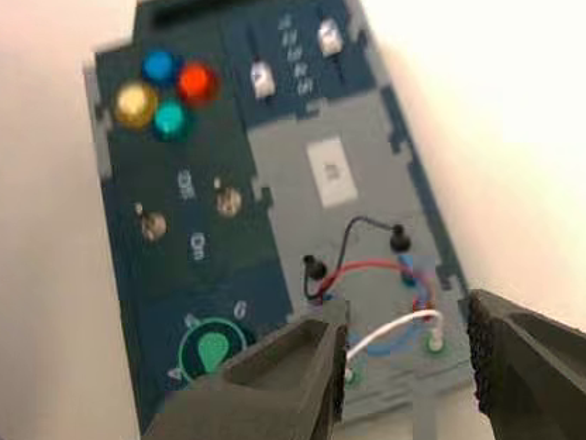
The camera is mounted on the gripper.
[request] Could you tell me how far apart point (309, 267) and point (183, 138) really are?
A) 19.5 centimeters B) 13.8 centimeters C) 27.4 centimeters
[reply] B
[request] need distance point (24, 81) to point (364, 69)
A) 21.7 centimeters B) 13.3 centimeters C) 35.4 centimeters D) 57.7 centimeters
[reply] C
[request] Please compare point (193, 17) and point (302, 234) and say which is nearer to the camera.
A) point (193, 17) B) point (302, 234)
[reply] B
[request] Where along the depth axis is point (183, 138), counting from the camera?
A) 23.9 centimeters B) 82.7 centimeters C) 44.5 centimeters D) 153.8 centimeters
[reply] C
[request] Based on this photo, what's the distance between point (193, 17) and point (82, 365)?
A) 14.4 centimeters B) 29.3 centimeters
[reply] B
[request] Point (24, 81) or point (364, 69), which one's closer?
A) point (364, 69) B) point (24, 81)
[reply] A
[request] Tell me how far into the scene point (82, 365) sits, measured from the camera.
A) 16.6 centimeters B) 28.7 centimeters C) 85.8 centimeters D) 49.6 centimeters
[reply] D
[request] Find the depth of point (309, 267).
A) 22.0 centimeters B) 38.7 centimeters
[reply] B
